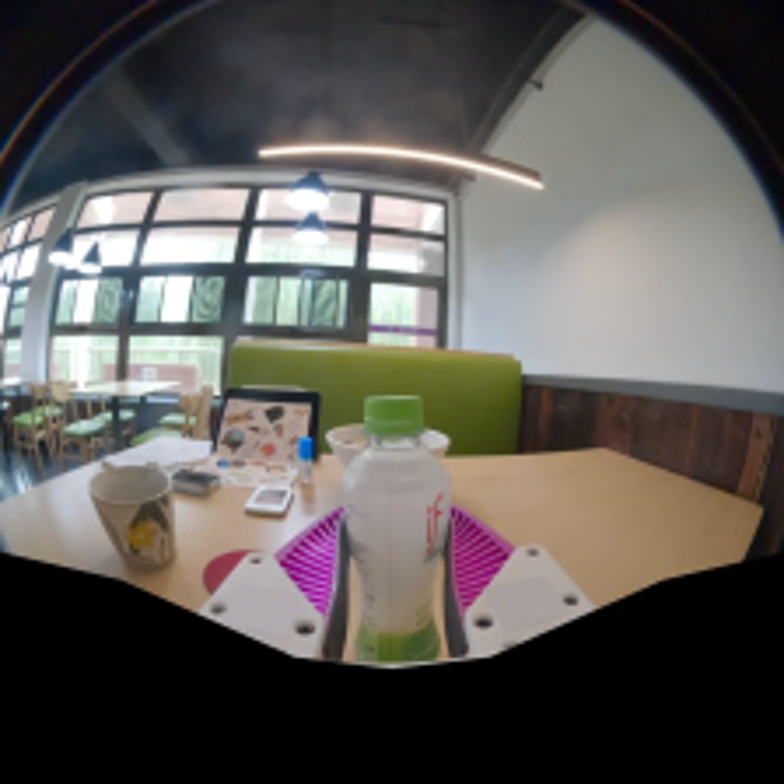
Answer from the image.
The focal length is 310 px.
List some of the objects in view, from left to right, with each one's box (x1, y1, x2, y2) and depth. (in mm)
white paper: [105, 438, 214, 469], 536 mm
wooden chair: [133, 385, 214, 444], 1662 mm
white paper: [200, 455, 298, 486], 493 mm
red round coaster: [203, 550, 259, 595], 227 mm
tablet with stickers: [214, 388, 322, 462], 635 mm
green bench: [228, 340, 522, 455], 1285 mm
white smartphone: [245, 486, 294, 514], 404 mm
black pendant lamp: [287, 172, 329, 214], 1643 mm
black pendant lamp: [294, 214, 329, 245], 2121 mm
white bowl: [326, 424, 452, 466], 525 mm

